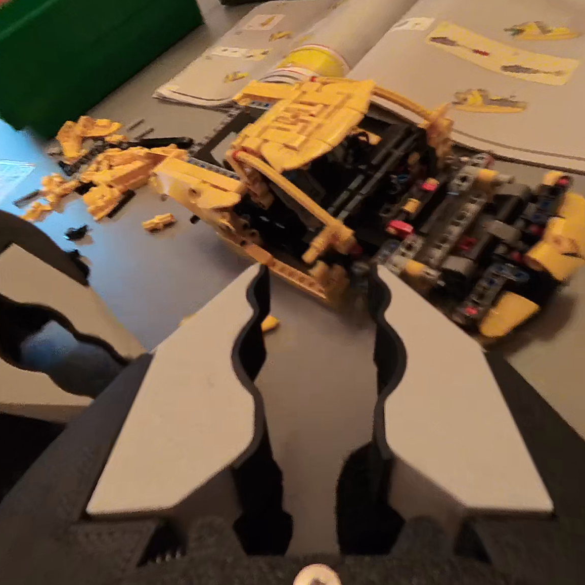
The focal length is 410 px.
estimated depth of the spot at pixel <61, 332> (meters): 0.30
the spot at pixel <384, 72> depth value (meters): 0.29
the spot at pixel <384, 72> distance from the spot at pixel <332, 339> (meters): 0.20
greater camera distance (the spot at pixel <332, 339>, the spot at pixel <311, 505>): spot at pixel <332, 339>
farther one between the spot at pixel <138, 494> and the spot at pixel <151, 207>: spot at pixel <151, 207>
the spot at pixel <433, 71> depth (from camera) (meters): 0.28
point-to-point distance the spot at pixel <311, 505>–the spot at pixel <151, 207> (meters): 0.28
